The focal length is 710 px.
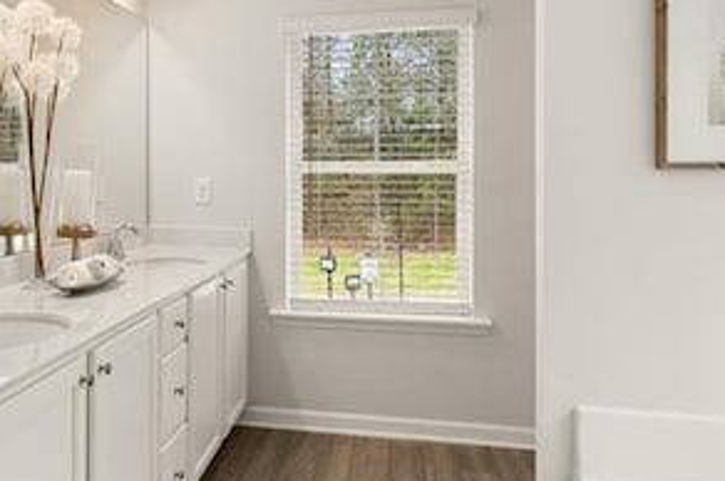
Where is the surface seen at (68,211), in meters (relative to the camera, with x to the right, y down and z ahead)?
(-1.09, -0.10, 2.45)

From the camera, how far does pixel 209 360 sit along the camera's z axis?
2.70 meters

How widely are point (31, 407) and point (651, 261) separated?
1573 mm

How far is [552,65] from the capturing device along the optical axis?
1.98 metres

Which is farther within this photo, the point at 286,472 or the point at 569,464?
the point at 286,472

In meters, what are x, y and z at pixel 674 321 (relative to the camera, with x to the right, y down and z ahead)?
(0.78, 0.20, 2.04)

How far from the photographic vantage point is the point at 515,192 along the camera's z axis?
3.33 meters

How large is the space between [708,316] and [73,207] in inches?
78.6

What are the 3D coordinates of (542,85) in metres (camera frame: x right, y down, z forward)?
(0.47, -0.43, 2.01)

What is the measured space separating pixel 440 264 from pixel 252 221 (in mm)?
907

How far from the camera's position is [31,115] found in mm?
2260

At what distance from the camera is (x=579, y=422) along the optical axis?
2.05m

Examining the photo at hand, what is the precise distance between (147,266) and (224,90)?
988 millimetres

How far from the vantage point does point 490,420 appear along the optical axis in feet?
11.2

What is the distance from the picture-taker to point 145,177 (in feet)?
10.9

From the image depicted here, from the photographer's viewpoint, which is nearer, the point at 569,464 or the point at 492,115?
the point at 569,464

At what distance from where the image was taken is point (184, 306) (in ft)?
7.68

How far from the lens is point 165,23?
330 centimetres

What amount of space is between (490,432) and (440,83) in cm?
160

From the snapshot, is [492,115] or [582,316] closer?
[582,316]

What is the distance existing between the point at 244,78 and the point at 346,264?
102 centimetres
